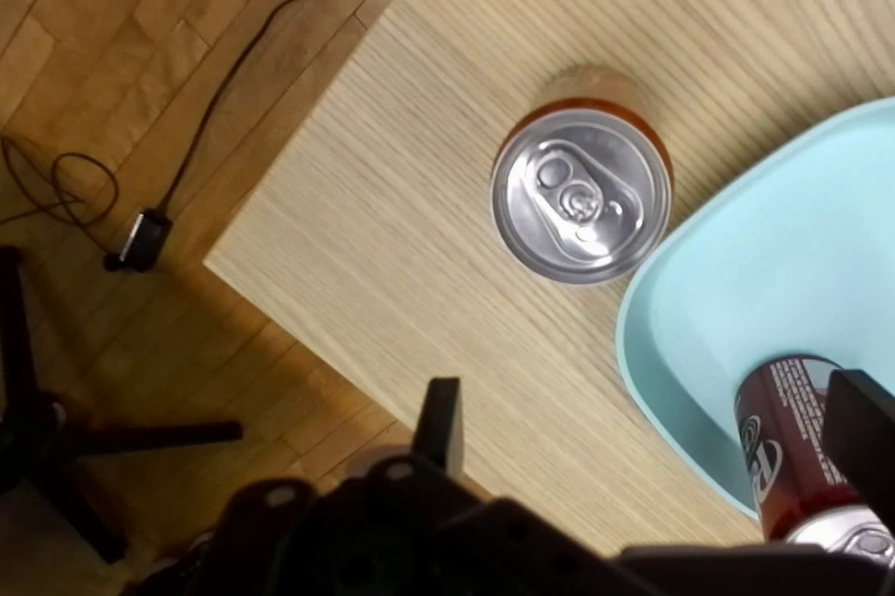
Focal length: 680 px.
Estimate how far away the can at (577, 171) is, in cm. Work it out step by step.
True span ~ 5.2 cm
Endpoints: (517, 123), (660, 239)
Apparent span = sqrt((660 - 517)**2 + (239 - 123)**2) = 184 px
Depth = focal length * true span / apparent span = 680 * 5.2 / 184 = 19.2 cm
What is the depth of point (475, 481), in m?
0.379
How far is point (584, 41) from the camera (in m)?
0.275
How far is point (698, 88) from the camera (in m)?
0.276
